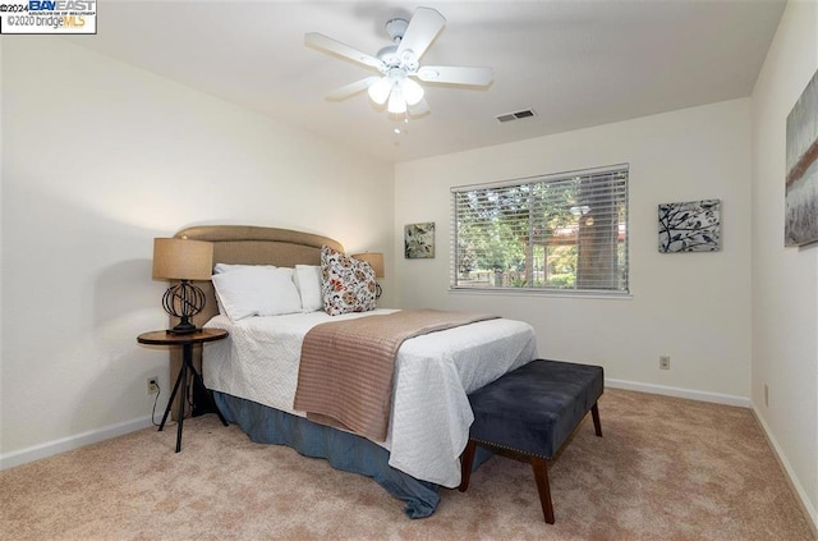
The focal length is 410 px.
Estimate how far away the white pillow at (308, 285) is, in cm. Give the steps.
Endpoints: (307, 265), (309, 312)
Physical size: about 38.6 cm
Size in the image = sqrt((309 - 307)^2 + (312 - 265)^2) = 47 px
Depth = focal length * physical size / size in the image = 410 * 38.6 / 47 = 336.7 cm
